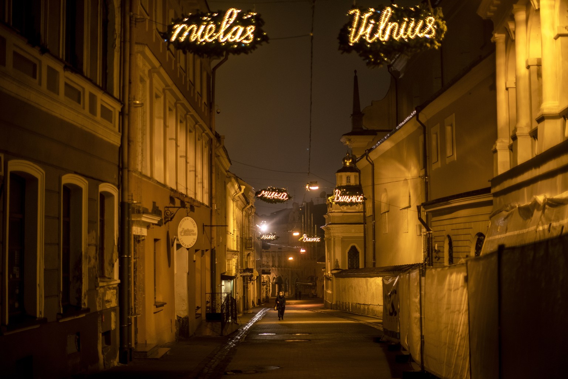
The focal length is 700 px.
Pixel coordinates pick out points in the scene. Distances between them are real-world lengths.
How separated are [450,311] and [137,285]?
859 centimetres

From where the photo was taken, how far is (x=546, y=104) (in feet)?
47.4

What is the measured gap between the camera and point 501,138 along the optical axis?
712 inches

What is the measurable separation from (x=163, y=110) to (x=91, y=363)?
8521mm

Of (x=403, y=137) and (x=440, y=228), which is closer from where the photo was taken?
(x=440, y=228)

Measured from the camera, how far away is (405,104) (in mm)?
48281

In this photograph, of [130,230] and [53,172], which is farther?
[130,230]

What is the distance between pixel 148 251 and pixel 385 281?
5.87 m

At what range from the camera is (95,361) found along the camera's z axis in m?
13.1

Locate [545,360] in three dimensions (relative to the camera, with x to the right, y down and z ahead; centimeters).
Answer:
(206, 134, 552)

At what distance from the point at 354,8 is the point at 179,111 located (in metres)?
11.8

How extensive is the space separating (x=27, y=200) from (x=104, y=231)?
12.9ft

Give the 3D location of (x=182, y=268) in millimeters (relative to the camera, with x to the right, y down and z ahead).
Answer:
(-3233, 2515, 22406)

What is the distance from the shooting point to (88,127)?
1267 cm

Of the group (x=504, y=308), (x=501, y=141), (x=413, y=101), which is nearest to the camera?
(x=504, y=308)

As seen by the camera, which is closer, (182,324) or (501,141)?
(501,141)

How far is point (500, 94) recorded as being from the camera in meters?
18.2

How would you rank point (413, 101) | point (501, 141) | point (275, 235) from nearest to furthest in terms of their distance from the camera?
point (501, 141), point (413, 101), point (275, 235)

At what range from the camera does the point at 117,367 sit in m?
14.0

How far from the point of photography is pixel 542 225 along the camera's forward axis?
31.0 ft

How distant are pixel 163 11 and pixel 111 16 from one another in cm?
600

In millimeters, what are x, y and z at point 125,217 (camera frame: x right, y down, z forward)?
(-3310, 583, 14695)

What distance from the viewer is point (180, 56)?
22.8m
